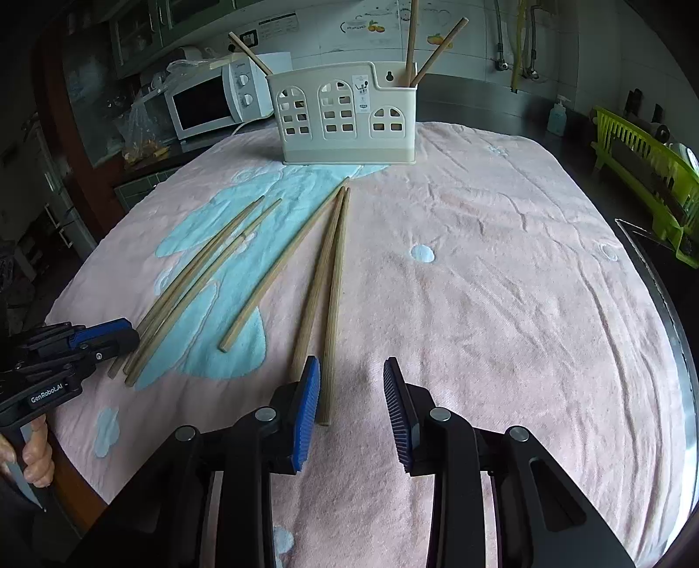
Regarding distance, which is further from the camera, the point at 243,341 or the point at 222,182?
the point at 222,182

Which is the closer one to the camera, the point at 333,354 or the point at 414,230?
the point at 333,354

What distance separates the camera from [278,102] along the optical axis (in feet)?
0.935

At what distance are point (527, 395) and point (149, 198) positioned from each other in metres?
0.599

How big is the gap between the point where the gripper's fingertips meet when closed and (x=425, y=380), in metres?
0.045

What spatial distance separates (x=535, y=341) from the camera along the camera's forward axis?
0.476 ft

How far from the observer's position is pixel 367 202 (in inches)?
10.35

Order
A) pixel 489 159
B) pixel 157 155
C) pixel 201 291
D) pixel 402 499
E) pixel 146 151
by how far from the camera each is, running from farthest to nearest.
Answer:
pixel 146 151 > pixel 157 155 > pixel 489 159 > pixel 201 291 > pixel 402 499

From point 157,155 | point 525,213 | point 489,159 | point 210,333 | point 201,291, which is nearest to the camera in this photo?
point 210,333

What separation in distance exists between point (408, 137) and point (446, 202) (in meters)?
0.119

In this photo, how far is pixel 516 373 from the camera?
13.4 cm

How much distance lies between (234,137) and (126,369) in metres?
0.629

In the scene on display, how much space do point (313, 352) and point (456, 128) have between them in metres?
0.536

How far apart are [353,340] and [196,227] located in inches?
9.39

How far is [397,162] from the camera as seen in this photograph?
1.056 ft

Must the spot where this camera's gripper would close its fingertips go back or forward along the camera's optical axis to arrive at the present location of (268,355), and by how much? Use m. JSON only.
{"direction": "forward", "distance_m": 0.033}

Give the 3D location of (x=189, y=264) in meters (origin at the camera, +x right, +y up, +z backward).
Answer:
(-0.155, 0.032, -0.228)

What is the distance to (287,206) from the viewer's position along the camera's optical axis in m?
0.274

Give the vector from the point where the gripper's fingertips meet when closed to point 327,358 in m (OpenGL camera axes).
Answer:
(-0.013, 0.001, -0.025)

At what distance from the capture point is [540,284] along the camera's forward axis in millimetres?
174

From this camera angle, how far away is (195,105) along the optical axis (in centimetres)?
68.1

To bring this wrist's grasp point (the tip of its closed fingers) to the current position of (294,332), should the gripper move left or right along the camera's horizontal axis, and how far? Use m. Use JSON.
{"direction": "left", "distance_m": 0.036}

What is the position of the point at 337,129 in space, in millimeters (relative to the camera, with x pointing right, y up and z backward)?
(-13, 217, -300)

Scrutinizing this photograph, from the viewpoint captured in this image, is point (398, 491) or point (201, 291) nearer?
point (398, 491)

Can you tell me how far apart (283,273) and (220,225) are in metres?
0.126

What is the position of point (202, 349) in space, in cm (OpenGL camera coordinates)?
(-10.3, -3.7, -16.8)

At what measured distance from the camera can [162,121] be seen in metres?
0.805
